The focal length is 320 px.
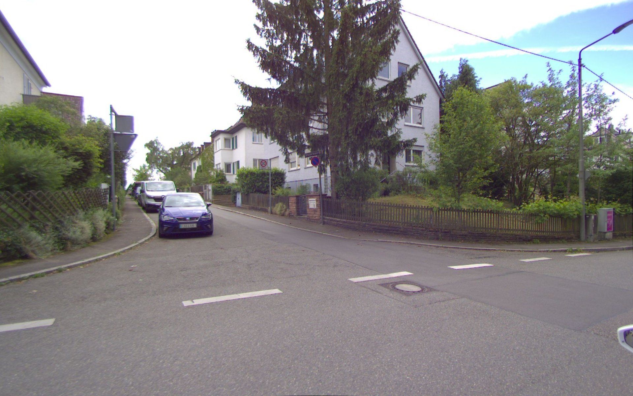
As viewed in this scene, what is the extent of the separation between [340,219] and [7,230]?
10261 mm

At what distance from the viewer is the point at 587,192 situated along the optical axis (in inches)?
710

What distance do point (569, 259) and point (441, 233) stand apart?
405cm

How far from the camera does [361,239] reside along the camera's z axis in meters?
11.0

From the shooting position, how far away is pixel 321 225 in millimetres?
13631

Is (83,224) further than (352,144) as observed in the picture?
No

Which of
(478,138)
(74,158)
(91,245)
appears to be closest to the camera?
(91,245)

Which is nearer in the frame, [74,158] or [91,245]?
[91,245]

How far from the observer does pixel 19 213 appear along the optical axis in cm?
714

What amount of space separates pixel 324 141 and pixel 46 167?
9962 millimetres

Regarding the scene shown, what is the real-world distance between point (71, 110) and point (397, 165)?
18.3 meters

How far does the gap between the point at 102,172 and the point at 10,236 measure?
8.73 metres

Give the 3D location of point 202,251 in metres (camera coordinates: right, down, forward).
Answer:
(-2.92, 1.23, 8.13)

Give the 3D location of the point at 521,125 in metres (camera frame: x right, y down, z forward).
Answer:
(12.01, -4.28, 19.24)

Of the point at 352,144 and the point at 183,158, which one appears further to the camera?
the point at 183,158

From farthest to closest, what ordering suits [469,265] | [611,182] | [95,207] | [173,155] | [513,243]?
[173,155] > [611,182] > [513,243] > [95,207] > [469,265]

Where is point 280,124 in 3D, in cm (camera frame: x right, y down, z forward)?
(-145, -271, 1212)

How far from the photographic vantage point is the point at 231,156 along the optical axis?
129 feet

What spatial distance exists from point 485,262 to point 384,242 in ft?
10.3

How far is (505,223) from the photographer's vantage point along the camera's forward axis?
41.5ft

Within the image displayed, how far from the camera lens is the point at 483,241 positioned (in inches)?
464

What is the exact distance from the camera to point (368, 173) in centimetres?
1359

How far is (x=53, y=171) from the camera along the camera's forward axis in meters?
8.76
